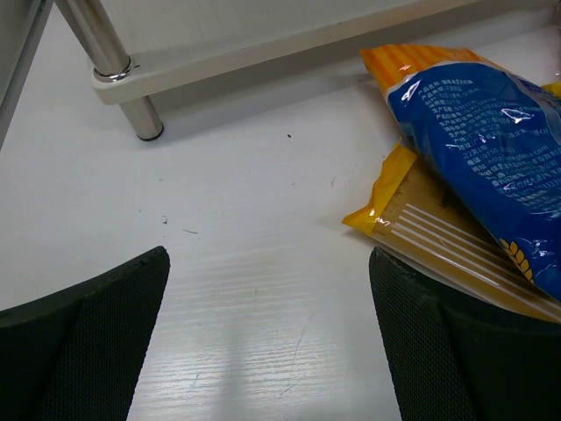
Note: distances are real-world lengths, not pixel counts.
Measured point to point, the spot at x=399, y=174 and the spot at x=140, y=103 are 0.203 m apart.
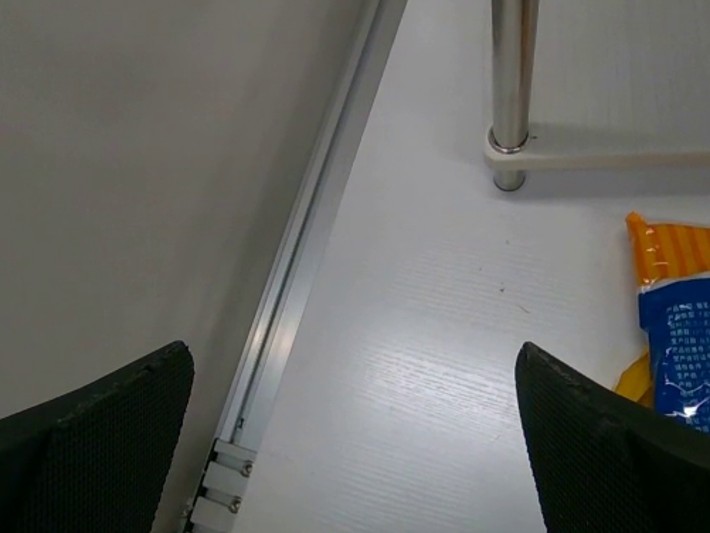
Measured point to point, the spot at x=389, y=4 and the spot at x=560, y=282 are 0.331 m apart.
